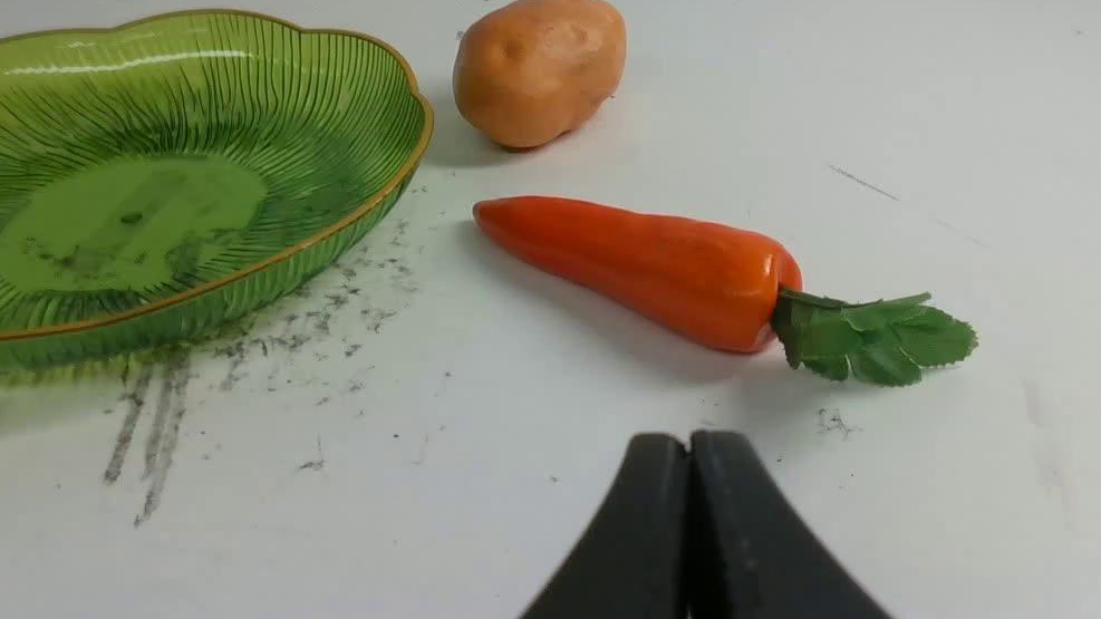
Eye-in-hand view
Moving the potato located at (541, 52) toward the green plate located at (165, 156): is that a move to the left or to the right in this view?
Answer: left
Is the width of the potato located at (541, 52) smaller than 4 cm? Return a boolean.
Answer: false
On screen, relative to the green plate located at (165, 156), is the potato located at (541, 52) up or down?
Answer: up
